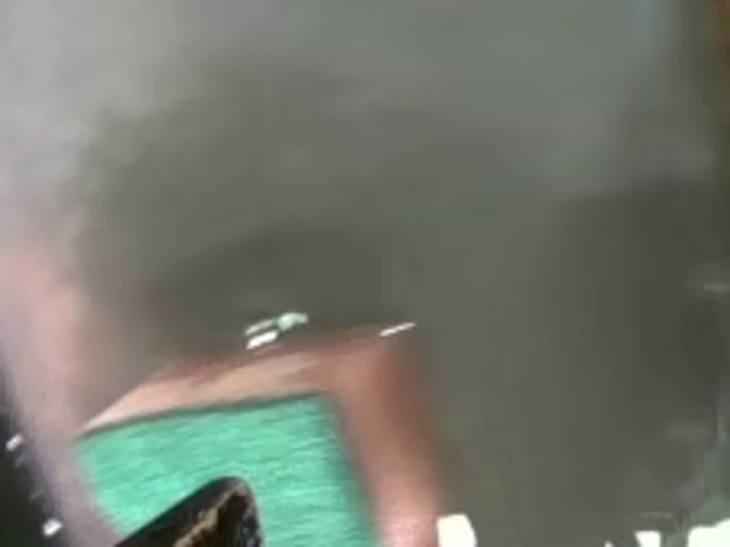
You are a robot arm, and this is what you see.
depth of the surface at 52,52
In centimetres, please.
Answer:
approximately 20.5 cm
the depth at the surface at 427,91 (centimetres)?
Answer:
approximately 17.0 cm
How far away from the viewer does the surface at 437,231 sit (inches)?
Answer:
approximately 7.1 in
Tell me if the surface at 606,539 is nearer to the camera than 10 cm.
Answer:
no
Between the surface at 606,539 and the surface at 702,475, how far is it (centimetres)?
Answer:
approximately 2.4 cm
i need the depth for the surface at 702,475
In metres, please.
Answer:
approximately 0.173 m
